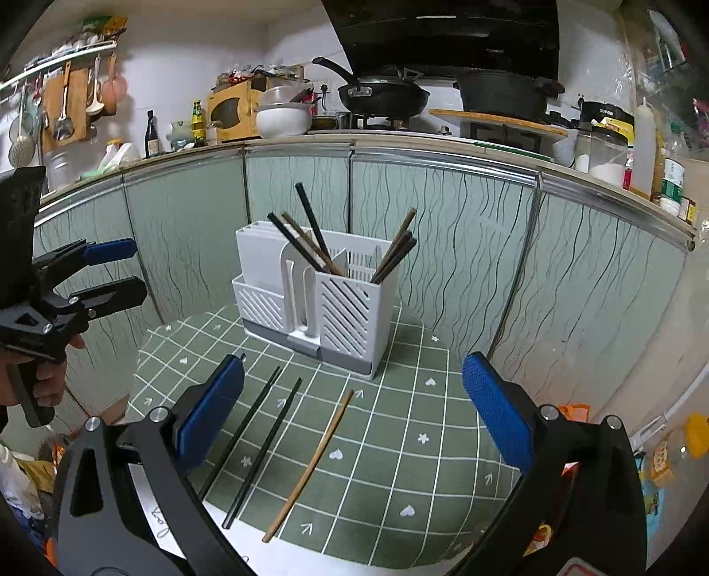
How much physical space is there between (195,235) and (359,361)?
0.728m

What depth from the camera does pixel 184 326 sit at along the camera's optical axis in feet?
1.486

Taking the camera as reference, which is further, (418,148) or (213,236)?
(213,236)

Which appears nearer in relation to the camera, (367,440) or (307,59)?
(367,440)

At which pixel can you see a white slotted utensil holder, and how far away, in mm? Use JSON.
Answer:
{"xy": [341, 310], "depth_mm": 335}

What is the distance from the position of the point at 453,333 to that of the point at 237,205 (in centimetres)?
83.0

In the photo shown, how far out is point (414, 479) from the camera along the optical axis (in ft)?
0.806

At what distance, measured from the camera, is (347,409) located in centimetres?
33.5

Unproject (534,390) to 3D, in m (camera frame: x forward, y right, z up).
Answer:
(0.579, 0.496, -0.290)

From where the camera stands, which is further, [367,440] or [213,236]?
[213,236]

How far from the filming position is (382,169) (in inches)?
23.88

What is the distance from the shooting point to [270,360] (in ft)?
1.331

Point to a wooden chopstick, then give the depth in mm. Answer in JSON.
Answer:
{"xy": [310, 465], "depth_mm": 257}

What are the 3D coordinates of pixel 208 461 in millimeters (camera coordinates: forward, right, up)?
(245, -175, -217)

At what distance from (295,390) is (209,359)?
16.4 cm

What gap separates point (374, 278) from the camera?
0.300 metres

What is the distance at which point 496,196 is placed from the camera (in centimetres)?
48.5

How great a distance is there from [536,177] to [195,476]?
28.73 inches

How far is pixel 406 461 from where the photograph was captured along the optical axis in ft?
0.877

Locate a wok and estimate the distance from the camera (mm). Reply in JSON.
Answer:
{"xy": [381, 95], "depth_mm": 695}

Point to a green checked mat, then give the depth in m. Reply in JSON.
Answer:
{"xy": [399, 426], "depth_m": 0.312}
